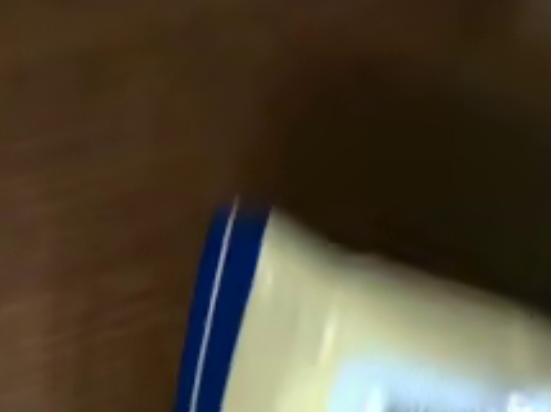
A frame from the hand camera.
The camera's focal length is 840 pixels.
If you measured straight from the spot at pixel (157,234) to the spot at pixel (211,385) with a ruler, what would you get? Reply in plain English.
Best guess: 43 mm.
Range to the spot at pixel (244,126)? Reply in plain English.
208 mm.
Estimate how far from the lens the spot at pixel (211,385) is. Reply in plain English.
I'd say 177 mm.
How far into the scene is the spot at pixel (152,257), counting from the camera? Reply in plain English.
About 201 mm from the camera.
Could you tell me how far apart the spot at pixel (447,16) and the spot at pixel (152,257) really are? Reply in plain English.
It's about 97 mm.
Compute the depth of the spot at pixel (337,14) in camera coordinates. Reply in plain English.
It's 215 mm away.
